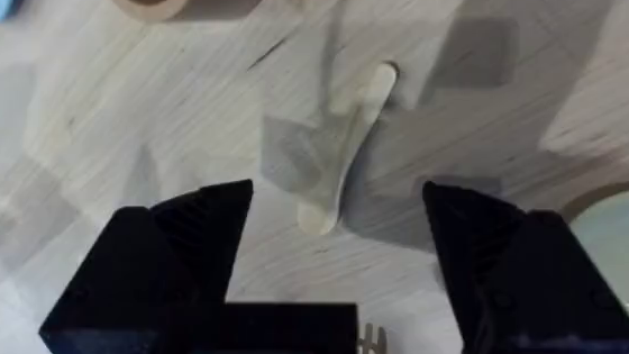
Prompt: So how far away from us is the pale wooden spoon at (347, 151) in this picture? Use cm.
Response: 22.3

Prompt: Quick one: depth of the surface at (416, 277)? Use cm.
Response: 23.9

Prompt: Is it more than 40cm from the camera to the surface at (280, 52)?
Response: no

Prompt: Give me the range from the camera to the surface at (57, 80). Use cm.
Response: 29.9

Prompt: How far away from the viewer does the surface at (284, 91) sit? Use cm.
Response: 23.0

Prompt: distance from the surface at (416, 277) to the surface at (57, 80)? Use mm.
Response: 280

